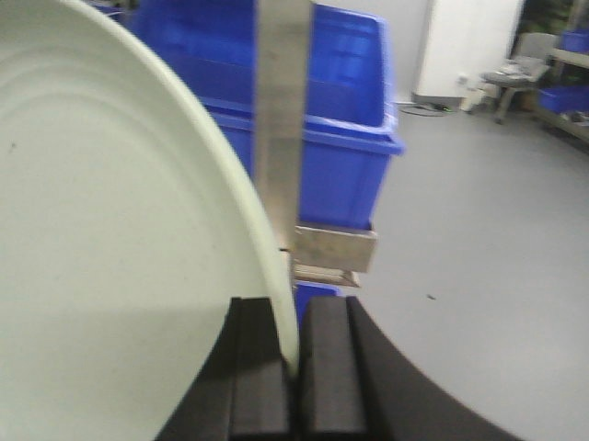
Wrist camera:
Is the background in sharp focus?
No, the background looks blurry.

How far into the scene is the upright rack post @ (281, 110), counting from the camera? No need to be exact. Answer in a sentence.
As far as I can tell, the upright rack post @ (281, 110) is 520 mm from the camera.

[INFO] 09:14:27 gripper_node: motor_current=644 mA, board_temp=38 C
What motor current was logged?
644 mA

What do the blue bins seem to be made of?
They seem to be made of plastic.

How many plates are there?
There is one plate.

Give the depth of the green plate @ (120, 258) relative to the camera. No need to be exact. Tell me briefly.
The green plate @ (120, 258) is at a depth of 147 mm.

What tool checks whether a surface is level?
A spirit level

